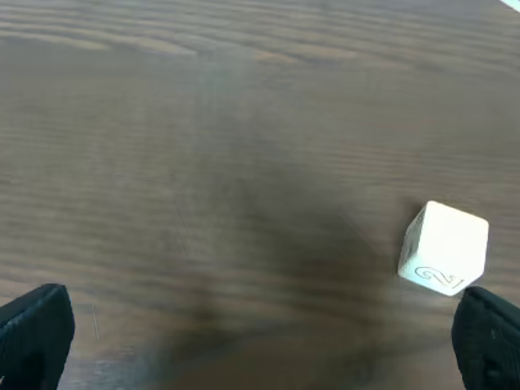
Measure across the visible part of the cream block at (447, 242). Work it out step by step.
Real span ≈ 4.0 cm
Opposite edges: (431, 289), (459, 210)
Apparent span = sqrt((459 - 431)^2 + (289 - 210)^2) = 84 px
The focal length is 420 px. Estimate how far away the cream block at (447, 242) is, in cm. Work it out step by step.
Depth = focal length * real span / apparent span = 420 * 4.0 / 84 = 20.0 cm
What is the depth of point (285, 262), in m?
0.209
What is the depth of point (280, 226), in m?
0.220
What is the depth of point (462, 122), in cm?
27.4
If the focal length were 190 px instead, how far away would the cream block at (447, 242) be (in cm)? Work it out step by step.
Depth = focal length * real span / apparent span = 190 * 4.0 / 84 = 9.0 cm
